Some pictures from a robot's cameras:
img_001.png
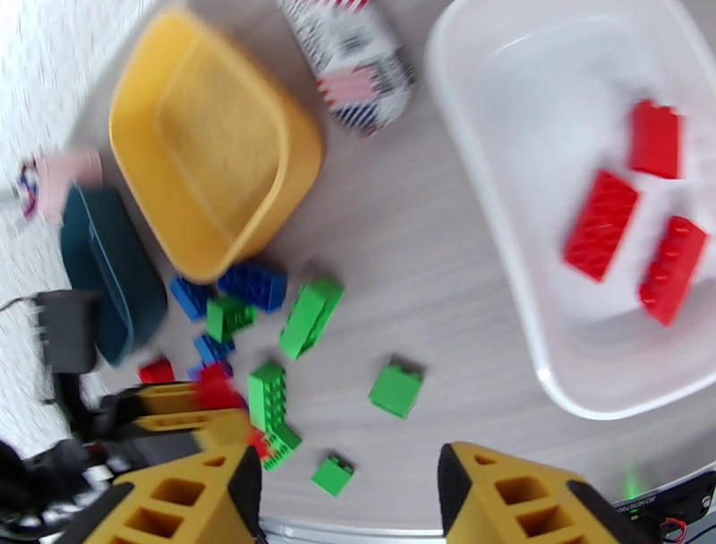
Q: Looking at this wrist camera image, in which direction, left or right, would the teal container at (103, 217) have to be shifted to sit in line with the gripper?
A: right
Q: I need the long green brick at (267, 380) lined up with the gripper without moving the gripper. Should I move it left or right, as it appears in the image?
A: right
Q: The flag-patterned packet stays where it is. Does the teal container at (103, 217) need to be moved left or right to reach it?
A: right
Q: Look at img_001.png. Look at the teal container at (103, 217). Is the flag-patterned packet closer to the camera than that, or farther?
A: closer
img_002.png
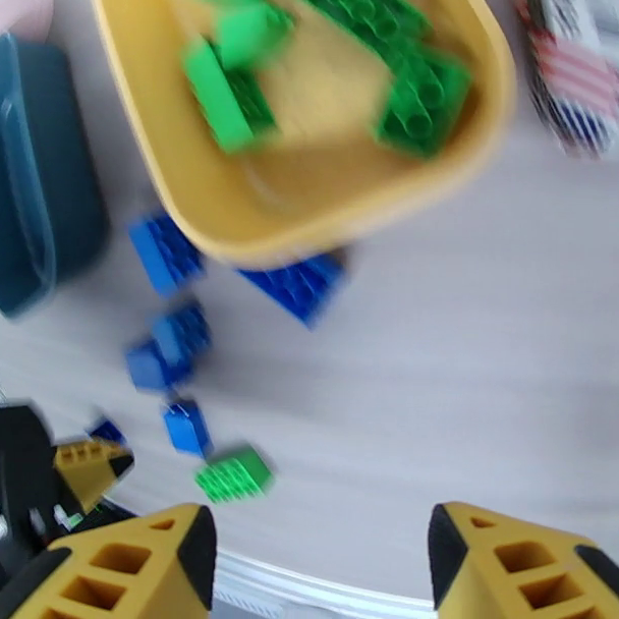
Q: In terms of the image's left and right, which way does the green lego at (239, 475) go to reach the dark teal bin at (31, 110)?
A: left
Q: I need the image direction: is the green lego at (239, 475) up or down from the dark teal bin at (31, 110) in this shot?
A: down
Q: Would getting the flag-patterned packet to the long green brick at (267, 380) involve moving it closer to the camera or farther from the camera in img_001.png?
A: farther
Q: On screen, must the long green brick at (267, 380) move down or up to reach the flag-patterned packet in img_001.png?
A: up
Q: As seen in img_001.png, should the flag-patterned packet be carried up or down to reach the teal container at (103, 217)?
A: down
